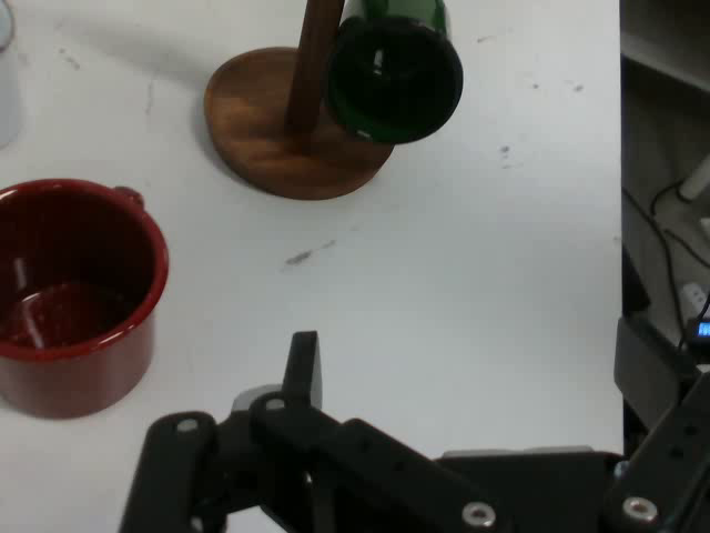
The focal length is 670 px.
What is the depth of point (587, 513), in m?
0.100
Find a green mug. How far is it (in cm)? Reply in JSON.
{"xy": [395, 71], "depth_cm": 50.2}
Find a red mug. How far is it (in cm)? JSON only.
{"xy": [82, 247], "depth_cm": 37.9}
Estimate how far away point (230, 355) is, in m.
0.406
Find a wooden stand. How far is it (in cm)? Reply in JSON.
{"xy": [274, 133], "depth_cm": 49.4}
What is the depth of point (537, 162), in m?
0.571
